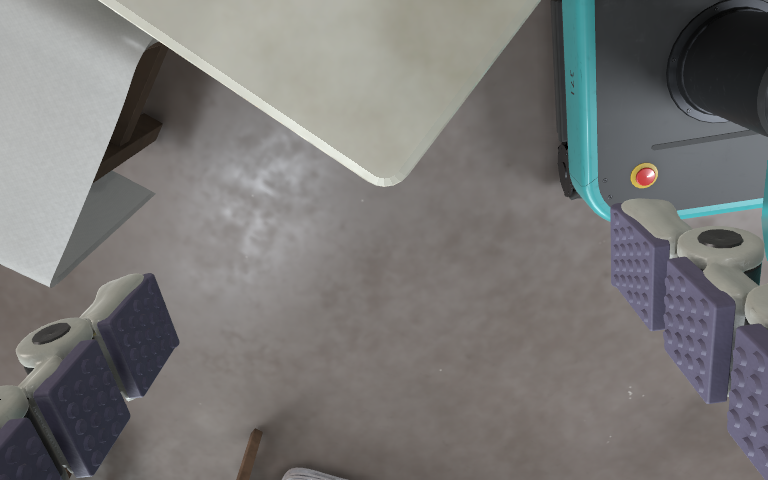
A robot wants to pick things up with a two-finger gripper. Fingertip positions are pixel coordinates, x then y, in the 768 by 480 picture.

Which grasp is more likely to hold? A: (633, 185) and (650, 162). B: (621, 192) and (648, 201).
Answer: A

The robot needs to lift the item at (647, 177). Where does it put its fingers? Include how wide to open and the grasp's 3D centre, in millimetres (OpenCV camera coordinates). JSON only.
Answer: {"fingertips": [[632, 187], [656, 163]], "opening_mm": 57, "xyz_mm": [462, -114, 1018]}

